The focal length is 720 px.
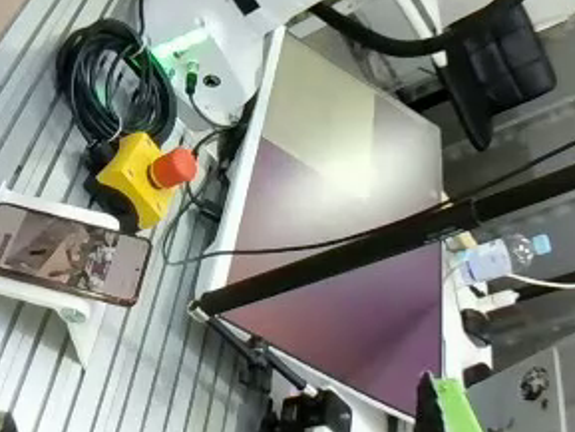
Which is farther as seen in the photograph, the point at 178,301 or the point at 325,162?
the point at 325,162

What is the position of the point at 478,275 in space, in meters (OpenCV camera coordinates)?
(0.353, 0.108, 1.297)

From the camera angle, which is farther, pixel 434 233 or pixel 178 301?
pixel 178 301

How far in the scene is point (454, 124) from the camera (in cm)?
345.9

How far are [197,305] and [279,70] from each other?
520 mm

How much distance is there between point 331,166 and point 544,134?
2.559 meters

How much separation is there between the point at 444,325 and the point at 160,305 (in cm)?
57.9

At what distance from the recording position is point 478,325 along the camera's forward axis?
52.92 inches

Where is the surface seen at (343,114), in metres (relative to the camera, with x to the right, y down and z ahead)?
(0.092, -0.164, 1.162)

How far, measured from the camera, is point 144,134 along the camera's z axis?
75.3cm

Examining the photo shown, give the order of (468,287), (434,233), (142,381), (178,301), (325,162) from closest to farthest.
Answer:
(434,233), (142,381), (178,301), (325,162), (468,287)

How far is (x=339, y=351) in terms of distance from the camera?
84.3cm

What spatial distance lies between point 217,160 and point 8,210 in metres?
0.386

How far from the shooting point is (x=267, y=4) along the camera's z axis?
2.748 ft

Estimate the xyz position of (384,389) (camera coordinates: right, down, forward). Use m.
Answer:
(0.126, 0.217, 0.890)

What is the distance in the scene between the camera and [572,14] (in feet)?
12.002

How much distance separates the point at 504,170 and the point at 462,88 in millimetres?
521

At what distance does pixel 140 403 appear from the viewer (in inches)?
27.49

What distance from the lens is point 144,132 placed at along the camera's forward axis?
0.814 metres

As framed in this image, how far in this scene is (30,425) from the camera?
573 millimetres

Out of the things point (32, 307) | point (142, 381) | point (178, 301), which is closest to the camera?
point (32, 307)

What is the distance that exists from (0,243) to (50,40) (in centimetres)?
28.0

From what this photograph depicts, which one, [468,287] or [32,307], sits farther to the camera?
[468,287]
